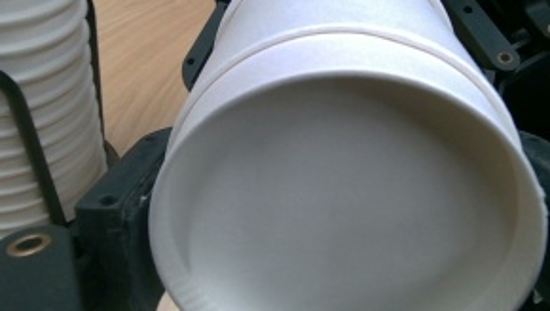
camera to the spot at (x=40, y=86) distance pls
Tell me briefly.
Its depth is about 0.175 m.

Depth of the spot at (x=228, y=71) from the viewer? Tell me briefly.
I'd say 0.065 m.

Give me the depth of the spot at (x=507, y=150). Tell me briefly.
The spot at (x=507, y=150) sits about 0.061 m away.

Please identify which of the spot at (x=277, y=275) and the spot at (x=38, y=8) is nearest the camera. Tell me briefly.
Looks like the spot at (x=277, y=275).

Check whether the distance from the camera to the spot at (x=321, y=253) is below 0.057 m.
no

